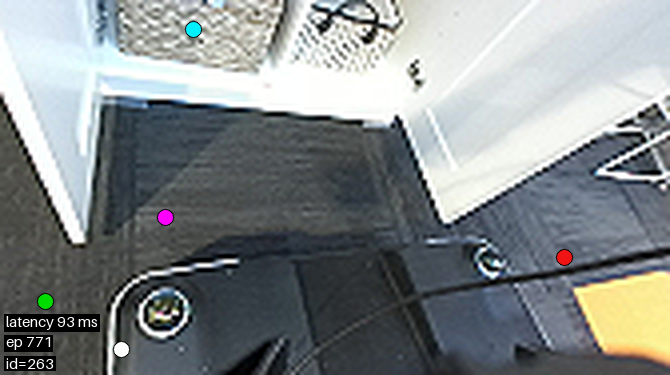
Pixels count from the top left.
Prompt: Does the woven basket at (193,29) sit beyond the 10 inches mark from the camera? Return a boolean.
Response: True

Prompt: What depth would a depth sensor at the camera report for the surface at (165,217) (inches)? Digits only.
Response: 29.3

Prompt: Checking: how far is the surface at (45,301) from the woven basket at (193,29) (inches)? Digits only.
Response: 23.0

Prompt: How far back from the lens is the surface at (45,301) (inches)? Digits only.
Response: 23.7

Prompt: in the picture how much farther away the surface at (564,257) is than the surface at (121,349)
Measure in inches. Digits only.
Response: 32.3

